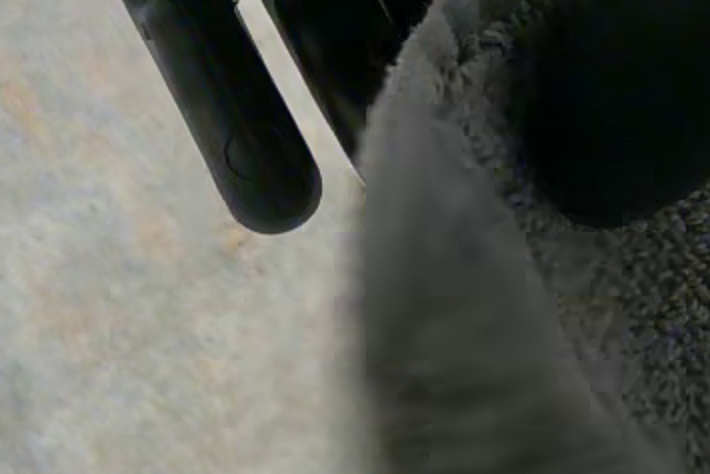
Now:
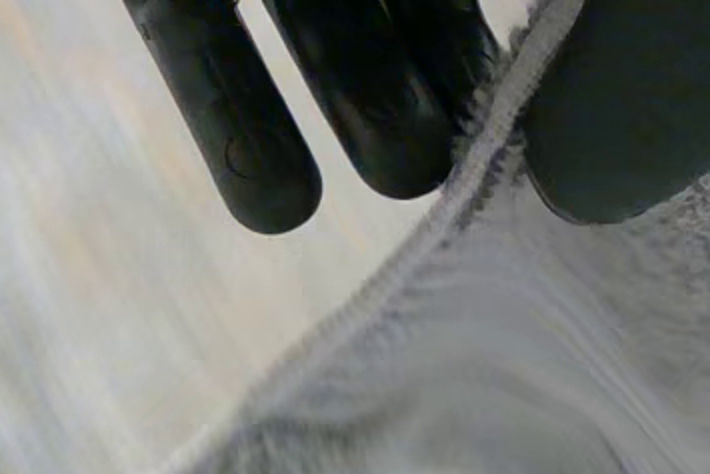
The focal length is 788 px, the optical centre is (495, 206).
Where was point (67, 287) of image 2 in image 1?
[57, 342]
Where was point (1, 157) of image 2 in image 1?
[3, 220]
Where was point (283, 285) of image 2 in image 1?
[256, 347]
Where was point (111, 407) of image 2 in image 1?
[91, 455]
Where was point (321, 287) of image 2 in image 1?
[290, 350]
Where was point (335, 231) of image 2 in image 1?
[306, 300]
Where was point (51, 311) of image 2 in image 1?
[40, 364]
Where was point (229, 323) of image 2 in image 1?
[204, 381]
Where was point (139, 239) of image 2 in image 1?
[126, 300]
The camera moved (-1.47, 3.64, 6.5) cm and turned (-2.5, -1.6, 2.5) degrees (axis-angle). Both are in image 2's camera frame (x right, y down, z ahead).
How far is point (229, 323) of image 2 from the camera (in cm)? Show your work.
Match in image 1: (204, 381)
Lens distortion: small
With the camera's turn undone = (204, 381) rotated by (2.5, 1.6, -2.5) degrees = (238, 356)
Shift in y = 356 - 323 = 33 px
Pixels from centre = 356 - 206 = 150 px
Depth = (focal length · move down - pixels from centre · move ahead) / shift = (788 · 3.64 - 150 · 6.5) / 33 = (2868.32 - 975) / 33 = 1893.32 / 33 = 57.4 cm
